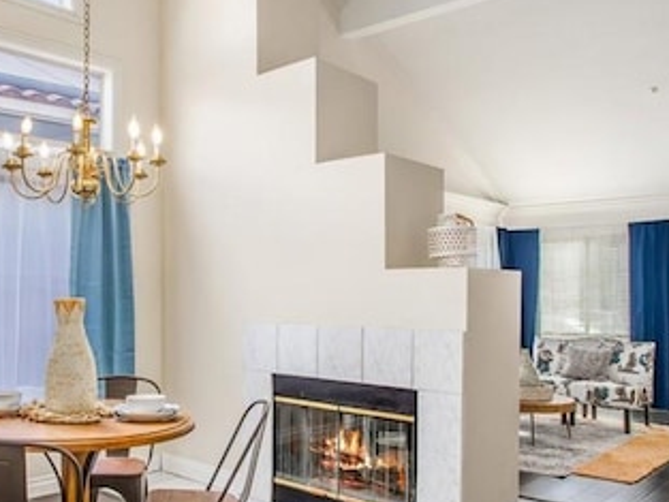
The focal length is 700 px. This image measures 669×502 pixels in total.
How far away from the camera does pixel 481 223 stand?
947 centimetres

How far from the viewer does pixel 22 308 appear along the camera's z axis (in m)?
4.18

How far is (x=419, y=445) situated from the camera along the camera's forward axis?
11.9 feet

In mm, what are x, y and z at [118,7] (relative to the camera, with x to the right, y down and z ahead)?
(-1527, -1701, 4909)

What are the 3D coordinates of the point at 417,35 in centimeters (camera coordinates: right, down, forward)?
(80, -217, 752)

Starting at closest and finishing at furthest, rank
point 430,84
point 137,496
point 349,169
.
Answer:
point 137,496 → point 349,169 → point 430,84

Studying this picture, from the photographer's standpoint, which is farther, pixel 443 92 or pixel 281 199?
pixel 443 92

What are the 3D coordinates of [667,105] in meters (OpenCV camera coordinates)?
(3.18, -1.38, 7.45)

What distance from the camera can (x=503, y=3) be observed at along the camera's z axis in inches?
272

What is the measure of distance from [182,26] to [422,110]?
12.5ft

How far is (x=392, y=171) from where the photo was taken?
392 centimetres

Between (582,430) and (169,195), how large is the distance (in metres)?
4.63

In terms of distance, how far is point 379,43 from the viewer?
302 inches

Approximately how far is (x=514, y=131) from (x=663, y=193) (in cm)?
188

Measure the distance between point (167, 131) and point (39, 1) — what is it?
1.20m

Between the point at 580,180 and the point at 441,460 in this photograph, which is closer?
the point at 441,460

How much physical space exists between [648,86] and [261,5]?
14.3 ft

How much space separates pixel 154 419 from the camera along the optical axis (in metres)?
2.61

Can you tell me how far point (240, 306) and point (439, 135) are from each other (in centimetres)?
464

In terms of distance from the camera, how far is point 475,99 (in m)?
8.12

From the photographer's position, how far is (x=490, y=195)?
31.3ft

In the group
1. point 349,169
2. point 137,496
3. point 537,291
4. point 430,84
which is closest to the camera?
point 137,496
